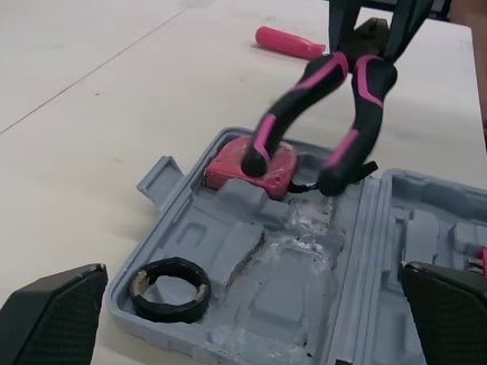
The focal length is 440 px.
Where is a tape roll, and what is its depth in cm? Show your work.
Location: (167, 310)
Endpoints: (129, 289), (211, 289)
Apparent span = 211 - 129 = 82 px
Physical span ≈ 4.3 cm
Depth = focal length · physical span / apparent span = 440 · 4.3 / 82 = 23.1 cm
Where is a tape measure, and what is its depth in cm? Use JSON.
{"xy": [277, 175], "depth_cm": 30.7}
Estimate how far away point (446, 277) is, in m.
0.08
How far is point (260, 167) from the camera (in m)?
0.25
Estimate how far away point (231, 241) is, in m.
0.27
